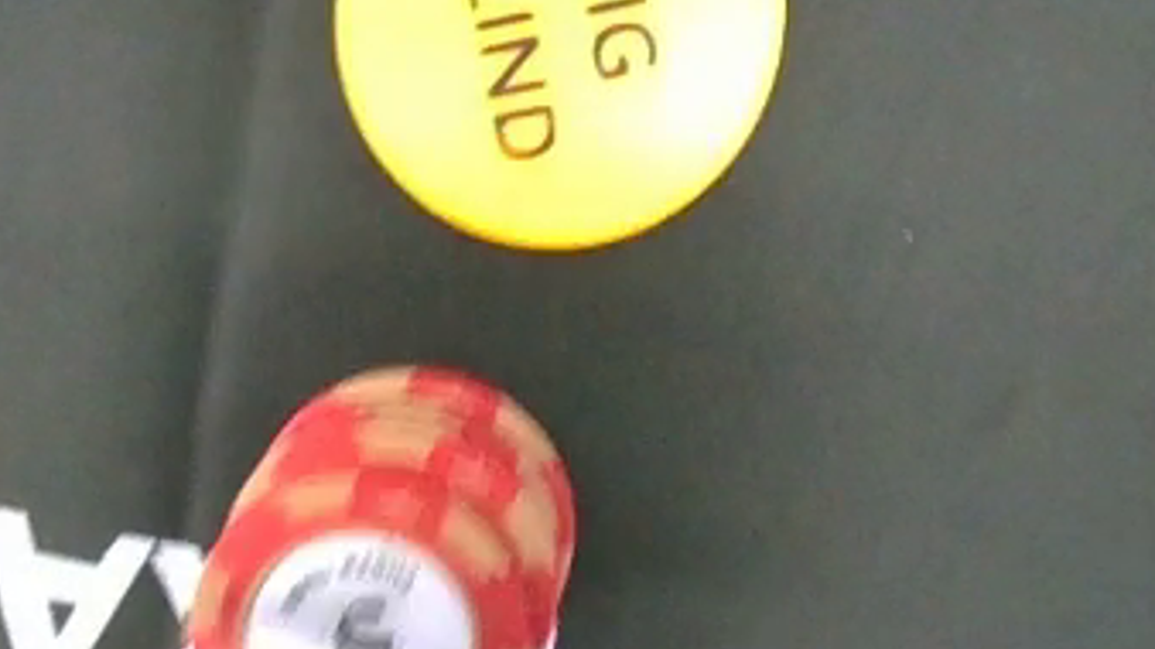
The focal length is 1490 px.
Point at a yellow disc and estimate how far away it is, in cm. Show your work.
Location: (555, 11)
Opposite edges: (336, 15), (784, 15)
Size in pixels = 784 - 336 = 448 px
True size: about 4.9 cm
Distance = focal length * true size / size in pixels = 1490 * 4.9 / 448 = 16.3 cm
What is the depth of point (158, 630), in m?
0.190
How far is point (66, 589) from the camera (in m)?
0.189
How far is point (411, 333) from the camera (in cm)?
17.7
